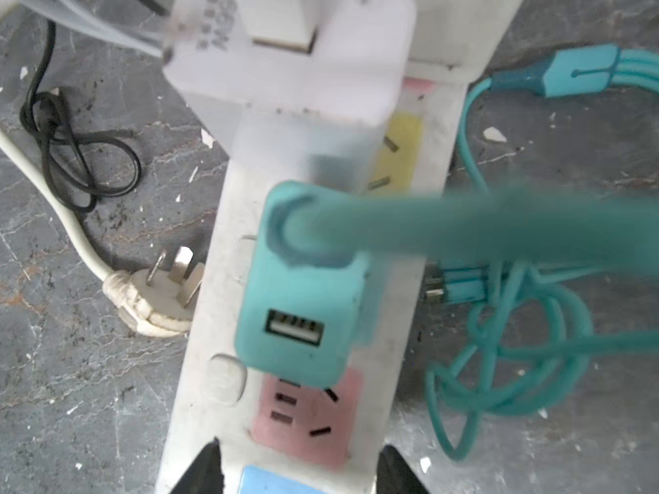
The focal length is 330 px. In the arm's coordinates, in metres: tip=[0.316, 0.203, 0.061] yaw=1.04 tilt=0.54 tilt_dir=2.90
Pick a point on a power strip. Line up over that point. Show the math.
Power strip: at (217, 404)
Spot straight below the gripper: (315, 430)
Error right in the picture ≈ -0.036 m
Error up in the picture ≈ 0.006 m
Picture right, in the arm's axes = (cos(yaw), sin(yaw)) = (cos(1.04), sin(1.04)) = (0.506, 0.862)
Picture up, in the arm's axes = (-sin(yaw), cos(yaw)) = (-0.862, 0.506)
Move = error right × picture right + error up × picture up = -0.036 × (0.506, 0.862) + 0.006 × (-0.862, 0.506) = (-0.023, -0.028) m
New position = tip + move = (0.316, 0.203) + (-0.023, -0.028) = (0.293, 0.175) m
Length of the move = √((-0.023)² + (-0.028)²) = 0.036 m
Lined up already (within 0.02 m)? 0.036 ≥ 0.02, so no
